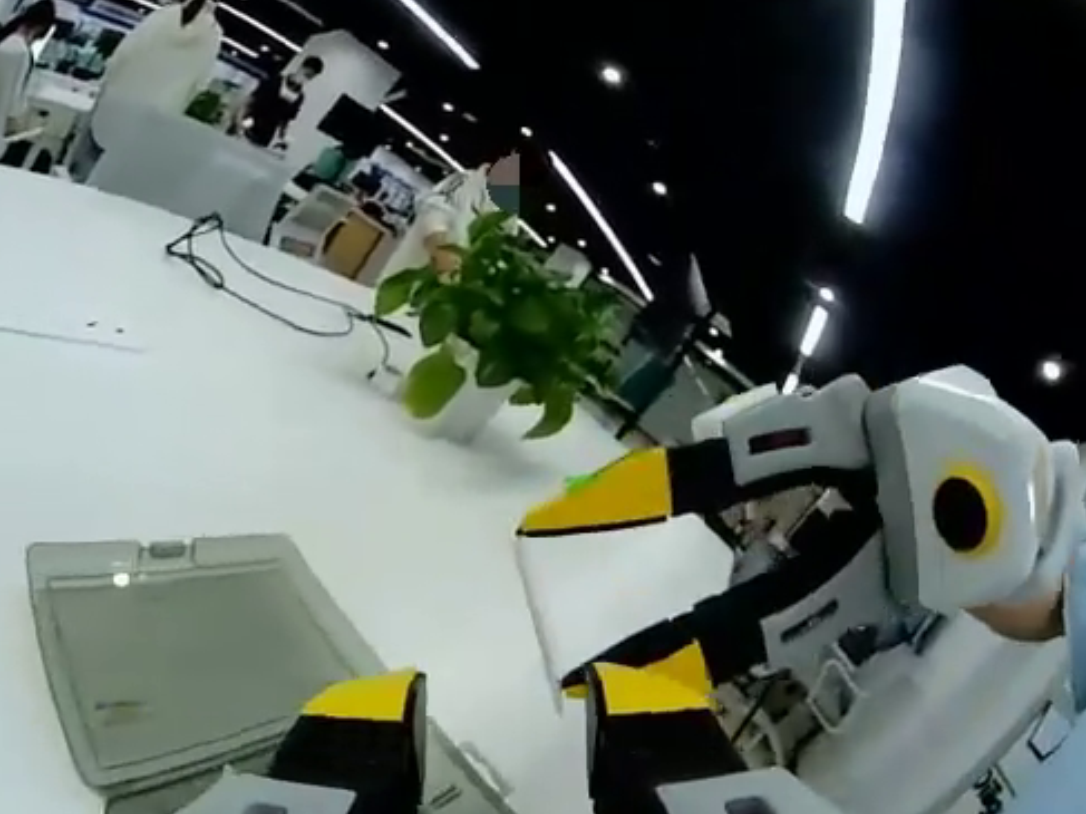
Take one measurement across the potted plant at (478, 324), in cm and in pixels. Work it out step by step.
Physical span ≈ 28.8 cm
Edge pixels: (418, 268), (571, 411)
Apparent span = sqrt((571 - 418)^2 + (411 - 268)^2) = 209 px
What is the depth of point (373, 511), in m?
0.409
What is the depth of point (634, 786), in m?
0.063
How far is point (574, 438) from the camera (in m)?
1.275
